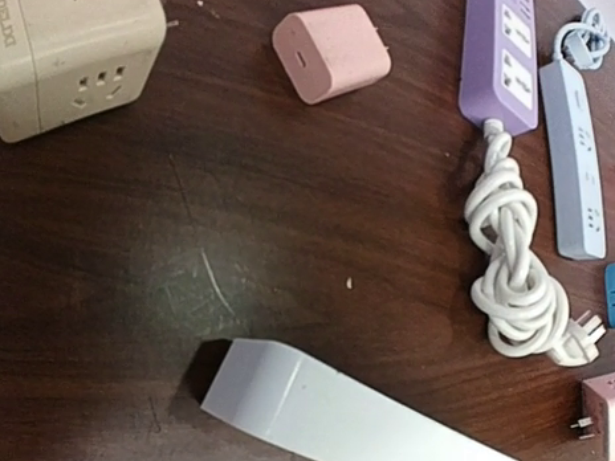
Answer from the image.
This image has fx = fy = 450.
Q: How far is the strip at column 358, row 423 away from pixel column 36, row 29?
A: ~0.158 meters
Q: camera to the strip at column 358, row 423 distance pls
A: ~0.140 meters
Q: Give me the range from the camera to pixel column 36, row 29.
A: ~0.100 meters
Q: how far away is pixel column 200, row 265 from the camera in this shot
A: ~0.173 meters
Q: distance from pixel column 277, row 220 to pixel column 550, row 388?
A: ~0.248 meters
